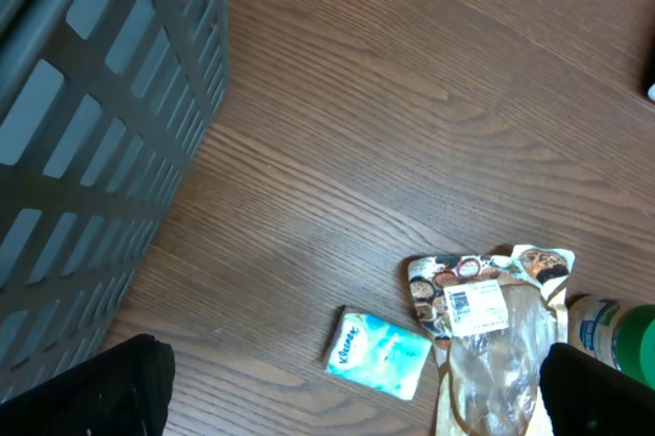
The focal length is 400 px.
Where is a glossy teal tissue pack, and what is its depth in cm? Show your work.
Pixel: (377, 352)
Opposite edges: (334, 338), (421, 369)
Size in the image = √((421 − 334)² + (369 − 338)²) = 92 px
Actual size ≈ 7.5 cm
Depth = focal length × actual size / size in the image = 400 × 7.5 / 92 = 32.6 cm
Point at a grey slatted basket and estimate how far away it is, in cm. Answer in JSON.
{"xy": [96, 73], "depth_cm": 11.7}
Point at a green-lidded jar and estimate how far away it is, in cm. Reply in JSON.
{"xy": [649, 339], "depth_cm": 28.8}
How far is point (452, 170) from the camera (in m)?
0.361
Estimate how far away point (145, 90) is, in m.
0.158
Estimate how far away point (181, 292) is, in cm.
31.6
